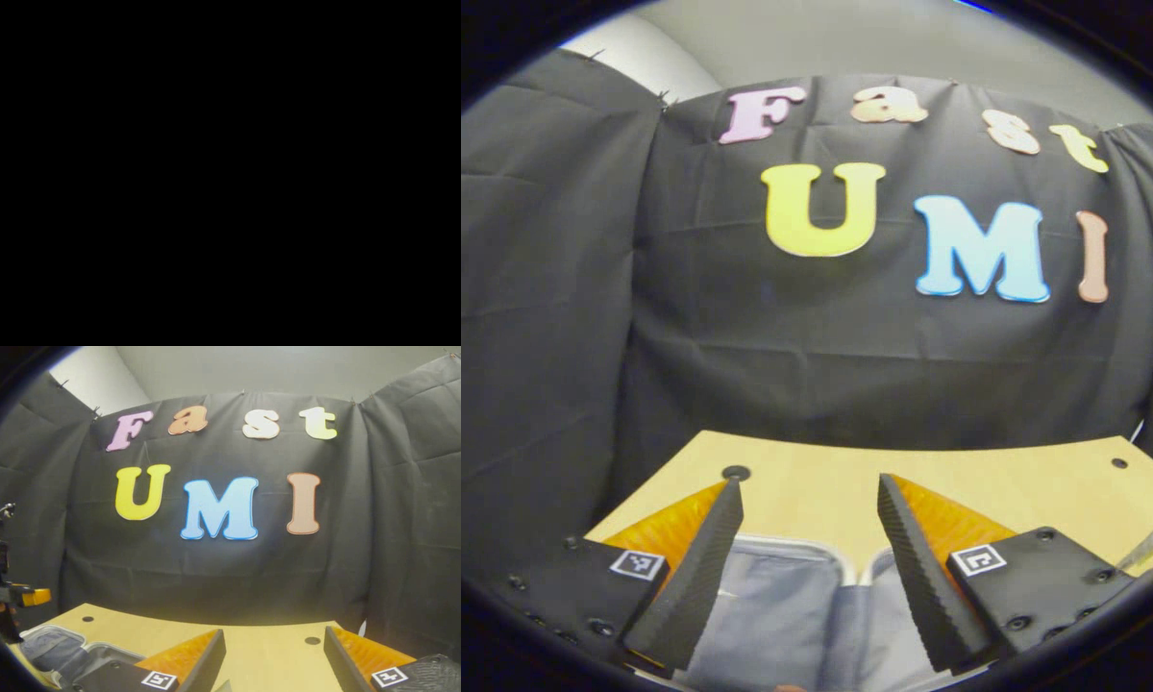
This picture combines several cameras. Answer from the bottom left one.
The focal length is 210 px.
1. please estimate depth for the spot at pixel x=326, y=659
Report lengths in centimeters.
41.7 centimeters
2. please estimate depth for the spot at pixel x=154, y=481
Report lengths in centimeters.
86.9 centimeters
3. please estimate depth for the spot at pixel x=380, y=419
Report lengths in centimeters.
70.8 centimeters
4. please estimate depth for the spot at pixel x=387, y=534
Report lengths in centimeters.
67.9 centimeters
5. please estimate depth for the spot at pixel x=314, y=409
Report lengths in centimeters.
86.3 centimeters
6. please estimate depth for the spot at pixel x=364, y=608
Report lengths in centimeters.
73.0 centimeters
